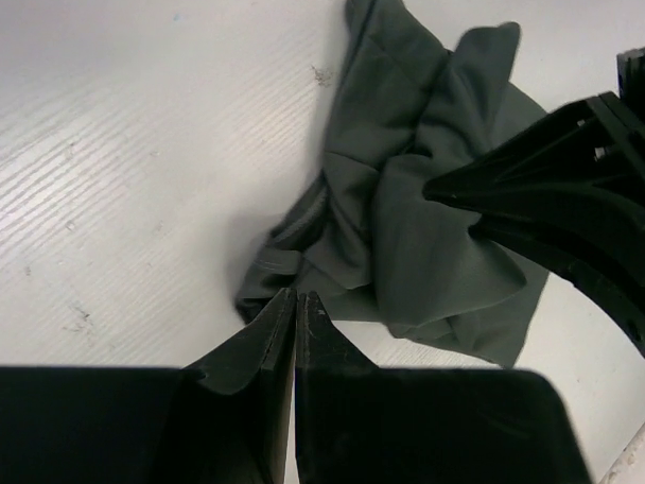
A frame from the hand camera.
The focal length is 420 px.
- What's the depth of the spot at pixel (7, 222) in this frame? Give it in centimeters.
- 19 centimetres.
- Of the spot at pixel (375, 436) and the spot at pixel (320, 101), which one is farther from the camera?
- The spot at pixel (320, 101).
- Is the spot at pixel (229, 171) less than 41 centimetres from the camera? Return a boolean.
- True
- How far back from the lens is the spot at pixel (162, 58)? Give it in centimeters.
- 22 centimetres.
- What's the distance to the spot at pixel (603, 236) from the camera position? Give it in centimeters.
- 13 centimetres.
